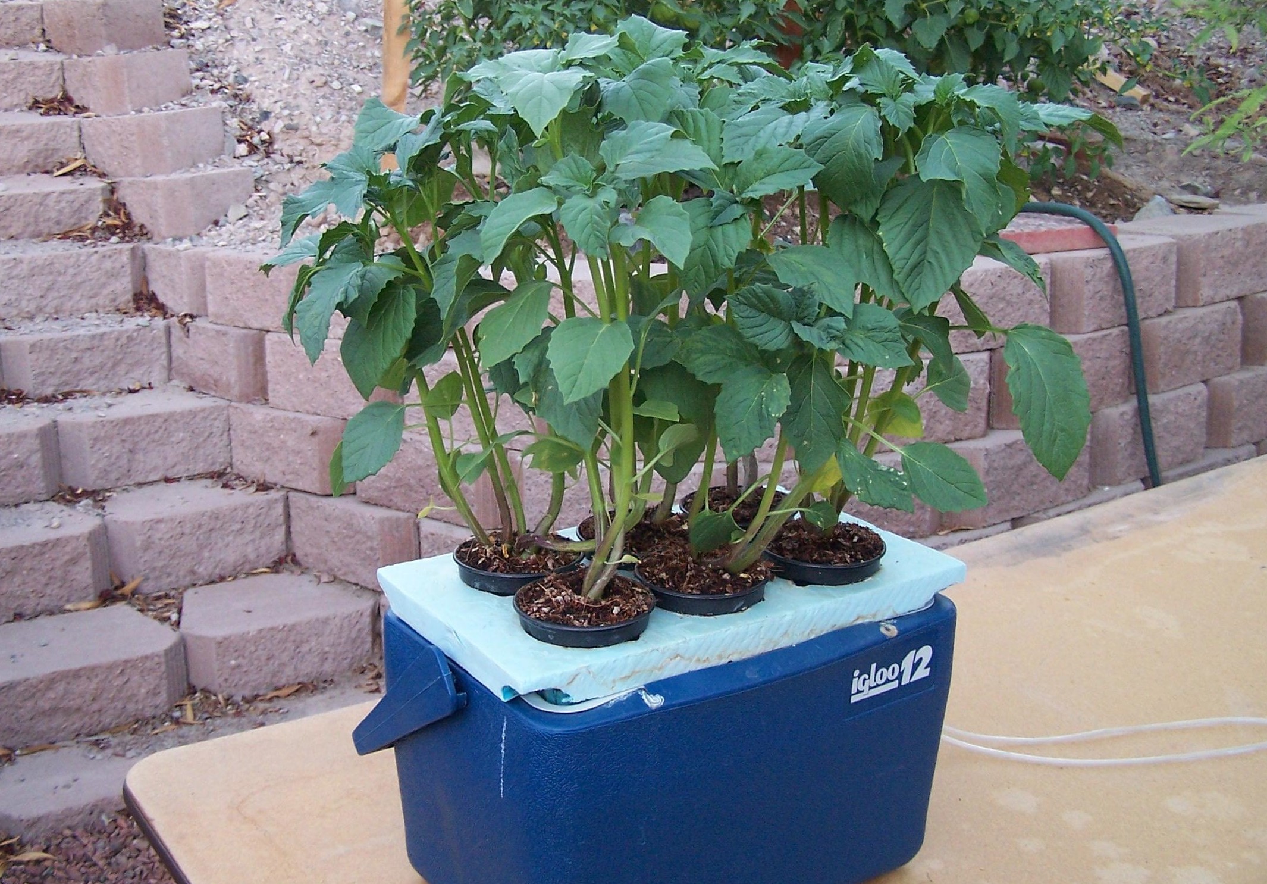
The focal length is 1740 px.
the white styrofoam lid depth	3.5 ft.
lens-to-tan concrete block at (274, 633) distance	6.2 ft.
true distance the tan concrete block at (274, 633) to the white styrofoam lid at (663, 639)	3.0 ft.
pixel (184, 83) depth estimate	7.7 ft.
